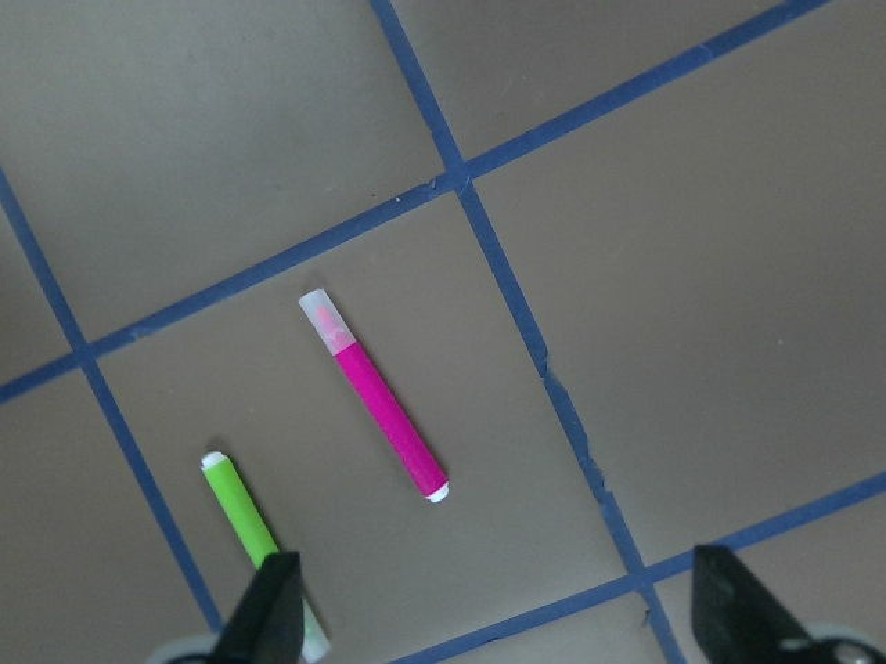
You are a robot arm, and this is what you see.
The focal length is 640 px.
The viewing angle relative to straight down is 9°.
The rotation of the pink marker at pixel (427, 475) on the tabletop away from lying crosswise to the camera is 57°.
